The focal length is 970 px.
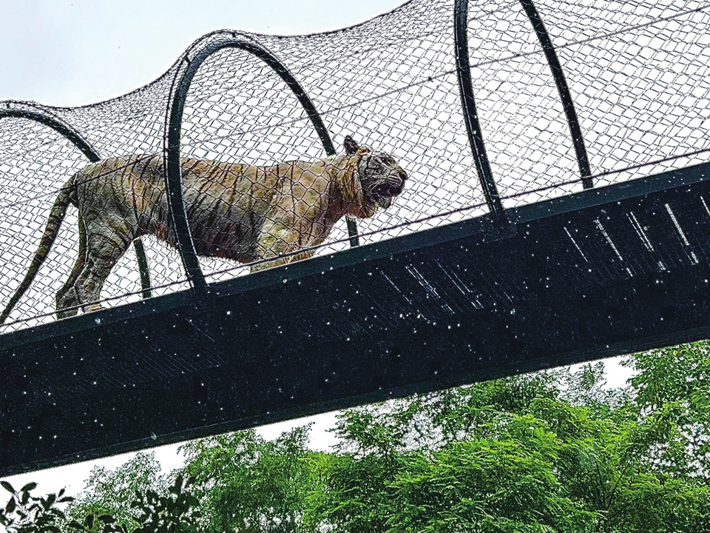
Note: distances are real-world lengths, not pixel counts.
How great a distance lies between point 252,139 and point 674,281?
1707mm

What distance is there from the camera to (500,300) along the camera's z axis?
3331mm

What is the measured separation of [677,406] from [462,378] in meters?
13.5

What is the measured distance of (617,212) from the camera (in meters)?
2.94

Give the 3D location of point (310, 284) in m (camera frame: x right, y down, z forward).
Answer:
(-0.15, 0.06, 3.24)

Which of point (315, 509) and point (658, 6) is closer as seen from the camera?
point (658, 6)

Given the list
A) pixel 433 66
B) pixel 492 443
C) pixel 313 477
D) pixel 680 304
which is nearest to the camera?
pixel 680 304

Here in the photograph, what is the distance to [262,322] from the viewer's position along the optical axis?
340 cm

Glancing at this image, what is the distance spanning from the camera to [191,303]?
10.8 feet

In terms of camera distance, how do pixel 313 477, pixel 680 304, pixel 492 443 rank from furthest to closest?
pixel 313 477
pixel 492 443
pixel 680 304

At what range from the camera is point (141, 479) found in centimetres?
2225

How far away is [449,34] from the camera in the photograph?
388 centimetres

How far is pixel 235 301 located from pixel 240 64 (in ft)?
4.83

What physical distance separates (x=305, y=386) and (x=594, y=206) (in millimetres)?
1271

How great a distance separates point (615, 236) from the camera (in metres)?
3.02

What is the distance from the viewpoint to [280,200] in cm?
407

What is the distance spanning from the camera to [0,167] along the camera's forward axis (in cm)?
466

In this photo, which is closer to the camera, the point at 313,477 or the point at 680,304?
the point at 680,304

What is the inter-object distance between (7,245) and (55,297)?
305mm

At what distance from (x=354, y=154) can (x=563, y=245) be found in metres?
1.31

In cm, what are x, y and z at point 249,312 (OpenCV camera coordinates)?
(-36, 16, 335)

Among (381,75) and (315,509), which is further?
(315,509)

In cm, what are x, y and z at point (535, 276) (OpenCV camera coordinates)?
(60, 3, 322)
